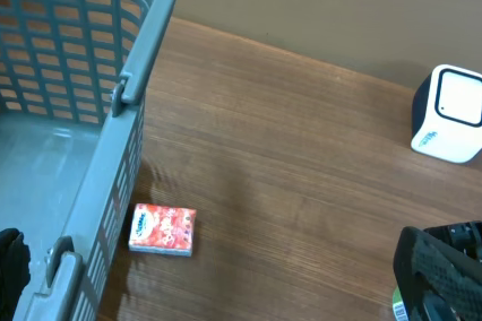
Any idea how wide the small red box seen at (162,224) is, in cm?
7.1cm
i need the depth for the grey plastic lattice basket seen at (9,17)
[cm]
39.1cm
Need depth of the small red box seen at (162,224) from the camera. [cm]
43.0cm
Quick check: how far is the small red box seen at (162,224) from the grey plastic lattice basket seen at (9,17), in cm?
28.5cm
